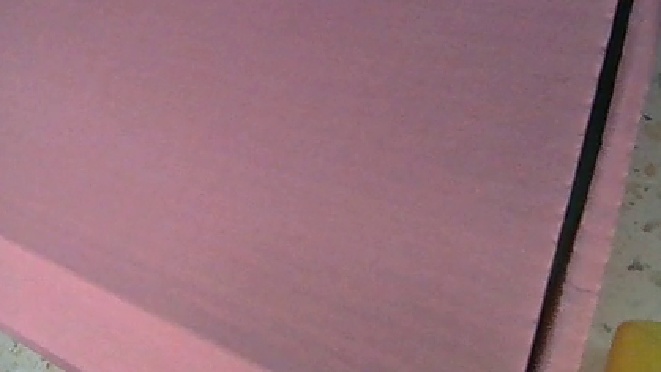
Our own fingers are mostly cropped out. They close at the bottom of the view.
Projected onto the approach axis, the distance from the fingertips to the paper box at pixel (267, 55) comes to 1.6 inches.
